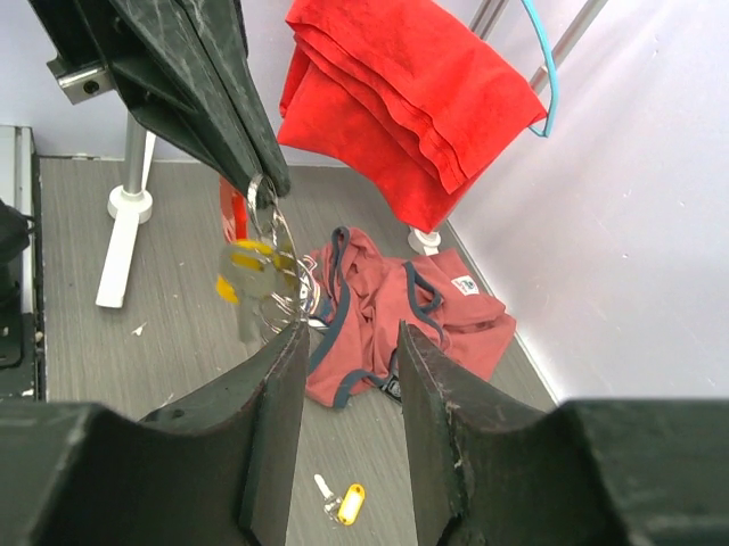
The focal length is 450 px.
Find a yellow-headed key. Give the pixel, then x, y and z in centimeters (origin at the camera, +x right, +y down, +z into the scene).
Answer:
(248, 262), at (-4.2, -0.6, 17.1)

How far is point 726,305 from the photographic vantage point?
54.9 centimetres

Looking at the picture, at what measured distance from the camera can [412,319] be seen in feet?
2.243

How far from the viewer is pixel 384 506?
0.541 m

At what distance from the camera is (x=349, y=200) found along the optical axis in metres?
0.860

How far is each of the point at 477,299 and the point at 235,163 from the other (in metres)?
0.649

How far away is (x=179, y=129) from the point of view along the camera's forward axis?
18.2 centimetres

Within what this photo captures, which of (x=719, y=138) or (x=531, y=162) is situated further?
(x=531, y=162)

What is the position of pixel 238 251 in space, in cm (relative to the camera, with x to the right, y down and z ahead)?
(-4.6, -1.0, 17.1)

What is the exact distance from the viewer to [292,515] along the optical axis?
0.499 m

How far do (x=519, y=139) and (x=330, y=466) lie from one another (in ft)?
2.039

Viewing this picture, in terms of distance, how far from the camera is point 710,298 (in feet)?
1.845

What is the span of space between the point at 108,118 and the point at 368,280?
1.632 feet

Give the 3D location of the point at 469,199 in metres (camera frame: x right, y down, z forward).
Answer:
(0.225, -0.159, 0.904)

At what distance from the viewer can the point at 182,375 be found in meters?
0.548

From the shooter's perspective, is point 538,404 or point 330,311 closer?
point 330,311

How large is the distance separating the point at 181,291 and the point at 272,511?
575 mm

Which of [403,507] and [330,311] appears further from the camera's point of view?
[330,311]
